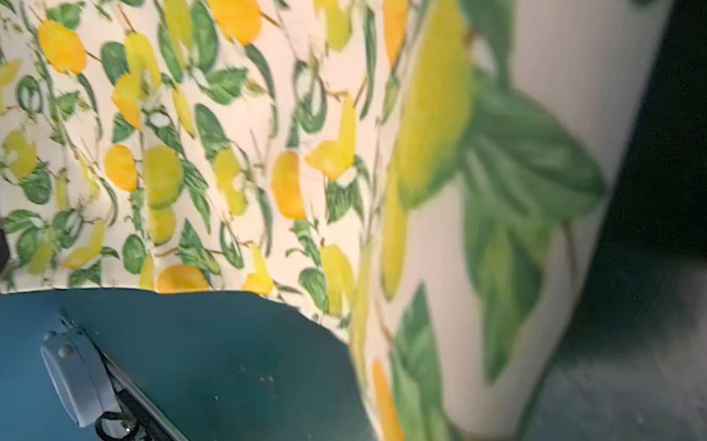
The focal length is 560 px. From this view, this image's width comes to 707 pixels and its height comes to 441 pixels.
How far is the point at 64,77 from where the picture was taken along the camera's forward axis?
10.25 inches

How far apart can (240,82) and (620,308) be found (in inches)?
4.86

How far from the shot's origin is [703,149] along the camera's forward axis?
0.085 meters

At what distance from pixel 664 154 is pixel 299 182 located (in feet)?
0.347

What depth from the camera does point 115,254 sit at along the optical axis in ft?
0.928

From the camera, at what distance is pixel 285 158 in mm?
171

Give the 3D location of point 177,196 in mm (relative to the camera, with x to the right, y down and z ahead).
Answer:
(-68, -10, 229)

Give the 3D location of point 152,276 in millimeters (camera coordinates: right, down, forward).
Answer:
(-88, 22, 263)

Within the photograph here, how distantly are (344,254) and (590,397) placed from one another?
3.02 inches

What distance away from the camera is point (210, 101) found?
0.189 m

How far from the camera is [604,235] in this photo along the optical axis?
4.18 inches

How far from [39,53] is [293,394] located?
188 millimetres

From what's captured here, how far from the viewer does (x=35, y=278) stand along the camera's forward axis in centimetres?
30.6

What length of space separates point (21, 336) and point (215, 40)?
72.6 centimetres

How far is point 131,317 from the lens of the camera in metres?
0.459

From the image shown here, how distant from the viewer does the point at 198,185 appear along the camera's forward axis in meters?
0.215

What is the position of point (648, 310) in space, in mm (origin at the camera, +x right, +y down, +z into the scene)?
(59, 16, 105)
